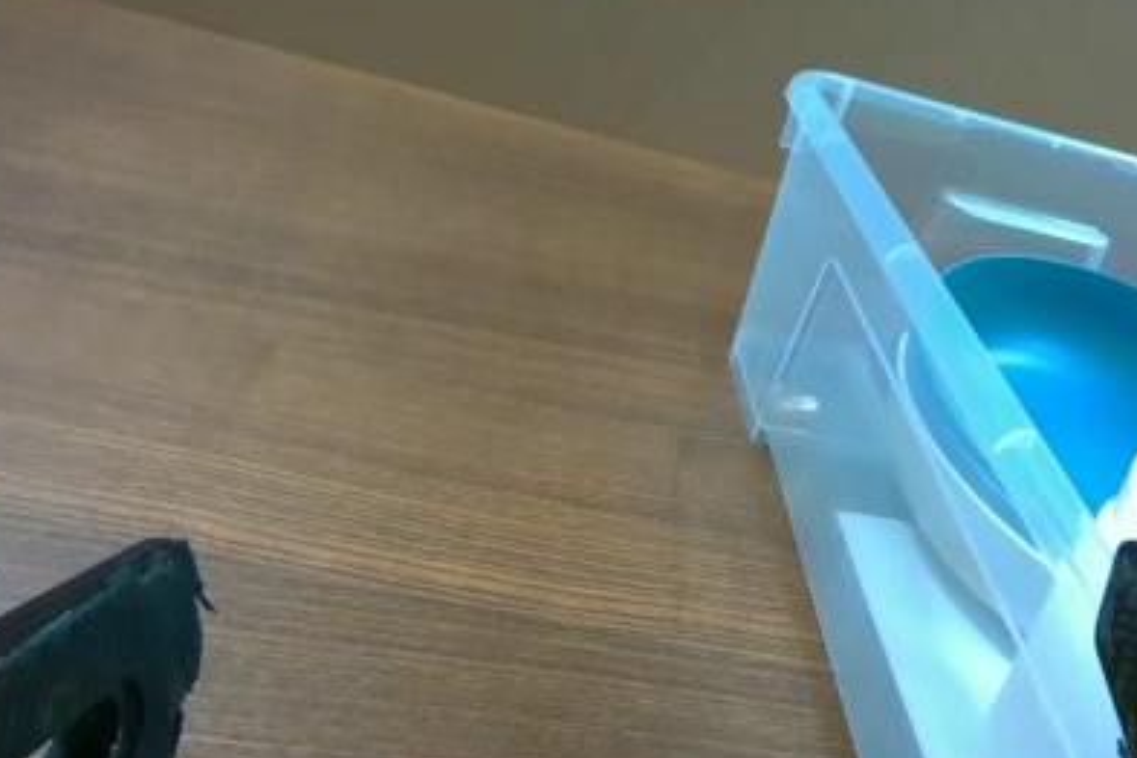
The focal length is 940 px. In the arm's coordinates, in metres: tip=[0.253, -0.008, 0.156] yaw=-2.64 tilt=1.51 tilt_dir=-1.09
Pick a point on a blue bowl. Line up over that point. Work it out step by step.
Blue bowl: at (1132, 380)
Spot straight below the gripper: below the picture
Gap right in the picture: about 0.271 m
Gap up in the picture: about 0.284 m
Picture right, in the arm's axes = (cos(yaw), sin(yaw)) = (cos(-2.64), sin(-2.64)) = (-0.877, -0.481)
Picture up, in the arm's axes = (-sin(yaw), cos(yaw)) = (0.481, -0.877)
Move = gap right * picture right + gap up * picture up = 0.271 * (-0.877, -0.481) + 0.284 * (0.481, -0.877) = (-0.101, -0.379) m
New position = tip + move = (0.253, -0.008) + (-0.101, -0.379) = (0.152, -0.387) m
Length of the move = sqrt((-0.101)^2 + (-0.379)^2) = 0.392 m
Lined up before moving (within 0.02 m)? 0.392 >= 0.02, so no
